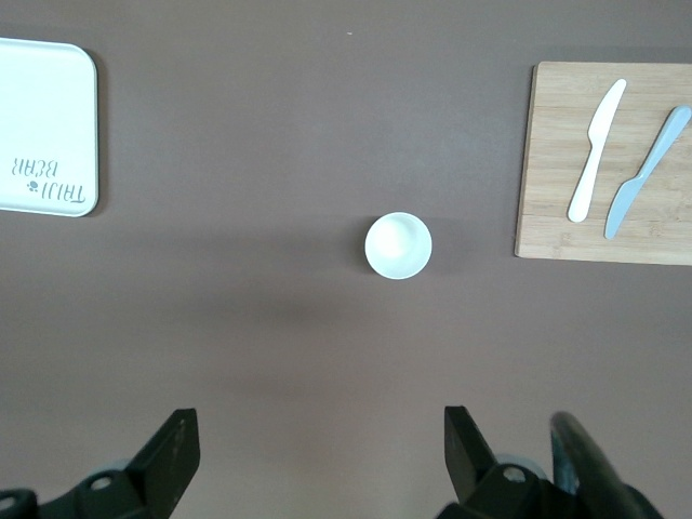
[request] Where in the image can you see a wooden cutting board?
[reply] column 607, row 161
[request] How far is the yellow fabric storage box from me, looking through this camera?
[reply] There isn't a yellow fabric storage box in this view.
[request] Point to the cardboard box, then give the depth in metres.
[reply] This photo doesn't show any cardboard box.
